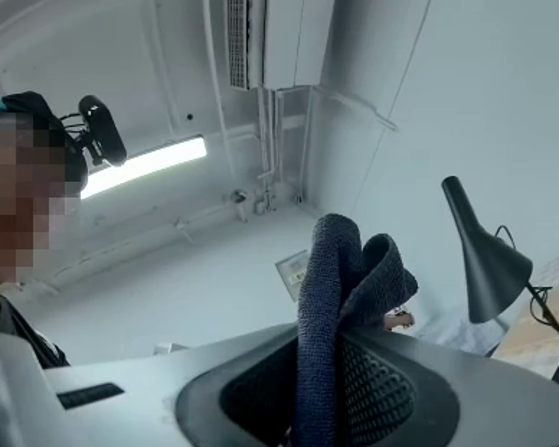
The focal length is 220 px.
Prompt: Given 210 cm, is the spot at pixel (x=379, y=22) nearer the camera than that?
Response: yes

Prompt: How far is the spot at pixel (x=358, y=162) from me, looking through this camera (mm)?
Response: Roughly 1962 mm from the viewpoint.

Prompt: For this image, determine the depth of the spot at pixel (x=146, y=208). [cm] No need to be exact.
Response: I'd say 265 cm.

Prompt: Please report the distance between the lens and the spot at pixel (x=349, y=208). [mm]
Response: The camera is 2404 mm from the spot at pixel (x=349, y=208).

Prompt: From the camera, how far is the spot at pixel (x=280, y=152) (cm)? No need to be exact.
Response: I'd estimate 259 cm.

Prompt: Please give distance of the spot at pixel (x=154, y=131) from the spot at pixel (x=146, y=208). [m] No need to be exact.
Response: I'd say 1.02 m.

